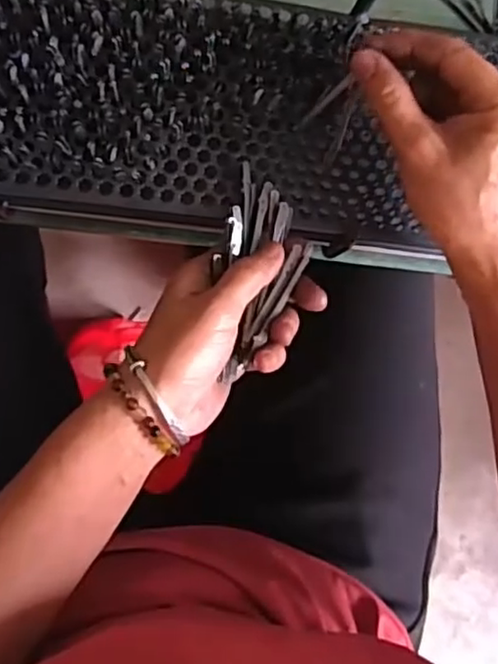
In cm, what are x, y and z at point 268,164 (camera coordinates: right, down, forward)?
(1.2, -10.4, 38.0)

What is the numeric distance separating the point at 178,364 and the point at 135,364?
0.070ft

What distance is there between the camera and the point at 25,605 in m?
0.325

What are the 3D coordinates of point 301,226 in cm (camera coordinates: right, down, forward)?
(3.2, -6.6, 38.6)

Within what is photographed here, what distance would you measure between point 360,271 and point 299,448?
5.36 inches

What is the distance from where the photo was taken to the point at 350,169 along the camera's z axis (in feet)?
1.307

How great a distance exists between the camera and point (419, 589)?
19.89 inches

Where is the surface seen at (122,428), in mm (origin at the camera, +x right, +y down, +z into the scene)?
(-61, 43, 327)

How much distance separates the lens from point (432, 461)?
1.733 feet

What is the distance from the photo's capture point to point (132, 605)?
37.8cm

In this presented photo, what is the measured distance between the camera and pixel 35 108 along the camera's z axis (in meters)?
0.356

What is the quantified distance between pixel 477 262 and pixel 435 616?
1005 millimetres

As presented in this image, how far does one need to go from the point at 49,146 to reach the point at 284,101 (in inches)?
5.50

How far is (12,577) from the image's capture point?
0.315m

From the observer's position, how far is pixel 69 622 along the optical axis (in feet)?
1.187

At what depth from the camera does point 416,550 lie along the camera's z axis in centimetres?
50.8

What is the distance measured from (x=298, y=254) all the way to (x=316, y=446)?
17.0 centimetres
